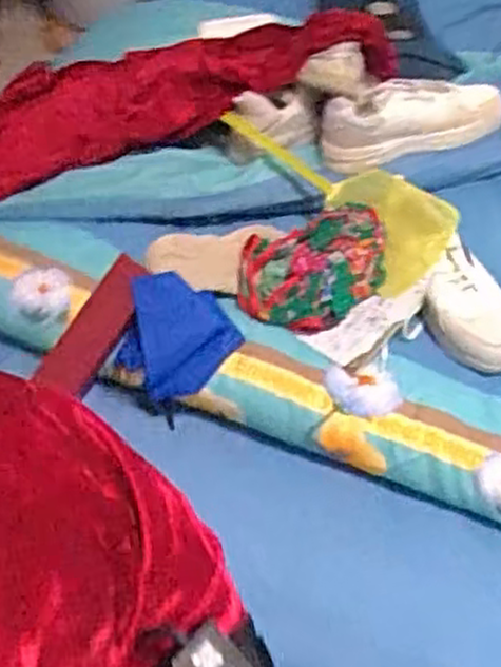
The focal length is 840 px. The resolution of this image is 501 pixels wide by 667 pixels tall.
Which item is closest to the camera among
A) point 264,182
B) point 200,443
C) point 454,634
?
point 454,634

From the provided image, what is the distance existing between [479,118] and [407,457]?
20.09 inches

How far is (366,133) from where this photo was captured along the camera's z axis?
3.628ft

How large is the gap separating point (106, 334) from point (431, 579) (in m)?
0.453

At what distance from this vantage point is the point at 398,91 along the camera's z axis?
1095mm

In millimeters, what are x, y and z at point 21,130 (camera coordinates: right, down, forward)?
(-331, -296, 1213)

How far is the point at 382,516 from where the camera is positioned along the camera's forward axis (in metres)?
0.926

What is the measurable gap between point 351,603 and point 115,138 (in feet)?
2.211

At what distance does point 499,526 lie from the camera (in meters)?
0.883

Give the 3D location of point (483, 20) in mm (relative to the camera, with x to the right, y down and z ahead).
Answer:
(423, -570, 1482)

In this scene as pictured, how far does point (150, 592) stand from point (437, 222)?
2.347 feet

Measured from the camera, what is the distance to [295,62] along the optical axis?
1.121 metres

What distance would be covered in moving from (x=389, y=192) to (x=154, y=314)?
0.317 m

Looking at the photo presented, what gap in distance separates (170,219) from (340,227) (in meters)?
0.236

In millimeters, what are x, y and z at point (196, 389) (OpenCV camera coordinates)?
(-60, 62, 954)

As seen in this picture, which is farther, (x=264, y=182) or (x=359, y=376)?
(x=264, y=182)

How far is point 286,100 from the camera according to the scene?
3.642 ft

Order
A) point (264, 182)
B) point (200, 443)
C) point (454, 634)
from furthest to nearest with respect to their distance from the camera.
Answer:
1. point (264, 182)
2. point (200, 443)
3. point (454, 634)

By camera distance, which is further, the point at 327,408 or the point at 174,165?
the point at 174,165

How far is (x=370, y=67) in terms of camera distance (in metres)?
1.136

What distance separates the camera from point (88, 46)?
5.760ft

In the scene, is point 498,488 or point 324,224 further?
point 324,224

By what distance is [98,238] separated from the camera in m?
1.125
